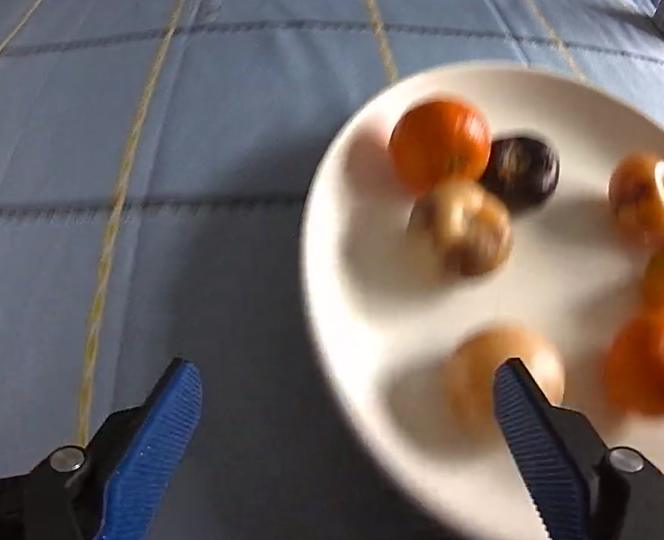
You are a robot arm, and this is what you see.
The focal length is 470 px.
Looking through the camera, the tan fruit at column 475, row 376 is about 6.1 inches away.
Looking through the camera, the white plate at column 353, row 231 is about 8.0 inches away.
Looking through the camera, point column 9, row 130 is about 9.6 inches away.
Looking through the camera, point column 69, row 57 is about 11.3 inches away.
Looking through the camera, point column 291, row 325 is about 7.8 inches away.
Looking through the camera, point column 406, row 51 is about 11.9 inches away.
